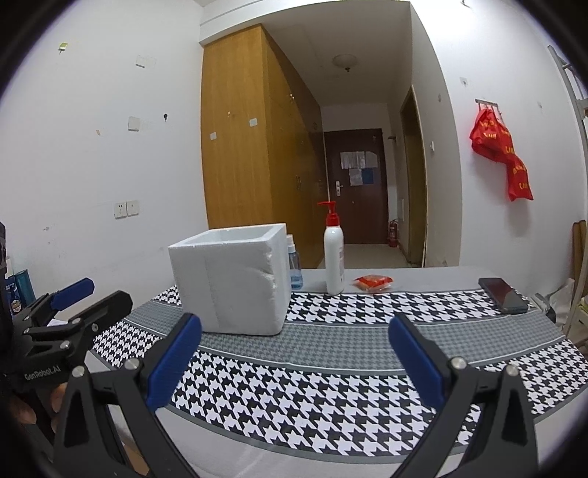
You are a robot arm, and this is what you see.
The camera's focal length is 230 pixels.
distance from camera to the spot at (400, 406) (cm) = 18
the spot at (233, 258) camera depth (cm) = 32
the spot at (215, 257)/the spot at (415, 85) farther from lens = spot at (415, 85)
